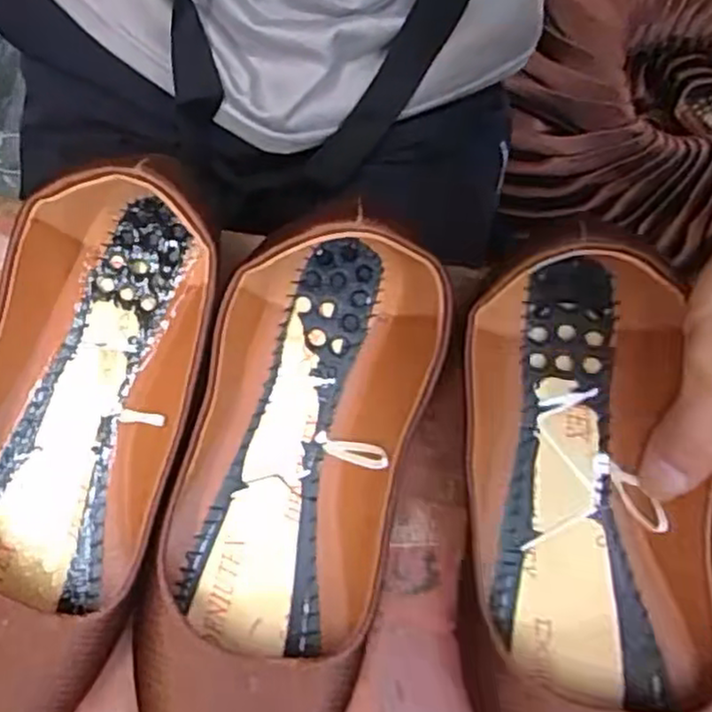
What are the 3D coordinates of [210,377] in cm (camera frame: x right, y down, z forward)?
(-5.7, 0.8, 26.5)

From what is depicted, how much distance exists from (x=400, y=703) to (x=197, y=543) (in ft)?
0.336

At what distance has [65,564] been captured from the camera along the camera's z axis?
274 millimetres

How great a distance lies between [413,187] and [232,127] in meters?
0.127

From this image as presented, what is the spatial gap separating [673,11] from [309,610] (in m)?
0.984

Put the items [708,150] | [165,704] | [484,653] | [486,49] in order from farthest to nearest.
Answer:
[708,150] → [486,49] → [484,653] → [165,704]

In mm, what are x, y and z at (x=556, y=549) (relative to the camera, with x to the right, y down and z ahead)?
(77, 77, 304)

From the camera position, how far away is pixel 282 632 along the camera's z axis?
0.937 ft

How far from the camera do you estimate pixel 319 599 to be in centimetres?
28.9

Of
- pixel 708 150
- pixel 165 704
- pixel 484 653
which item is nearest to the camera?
pixel 165 704

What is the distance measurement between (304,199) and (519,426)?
244mm

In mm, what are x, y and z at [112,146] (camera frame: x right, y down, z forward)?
(-147, -125, 397)

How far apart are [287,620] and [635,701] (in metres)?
0.132

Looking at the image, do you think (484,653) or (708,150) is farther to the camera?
(708,150)

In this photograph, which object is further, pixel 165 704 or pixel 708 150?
pixel 708 150

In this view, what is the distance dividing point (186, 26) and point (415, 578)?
0.964 feet

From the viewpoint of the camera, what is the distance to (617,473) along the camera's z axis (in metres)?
0.302

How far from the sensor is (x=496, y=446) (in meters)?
0.310

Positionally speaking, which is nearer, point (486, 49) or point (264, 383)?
point (264, 383)

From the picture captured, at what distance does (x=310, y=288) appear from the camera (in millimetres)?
308

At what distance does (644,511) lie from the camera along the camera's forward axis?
0.969ft

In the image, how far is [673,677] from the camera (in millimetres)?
289

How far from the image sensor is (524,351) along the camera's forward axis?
1.035ft
